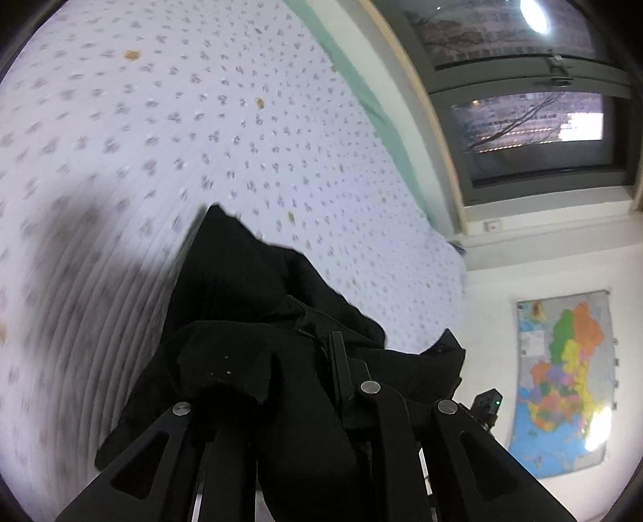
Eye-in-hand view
straight-line distance the point at (x=246, y=73) to the floral quilted bedspread located at (x=200, y=140) = 0.175 m
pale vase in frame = N
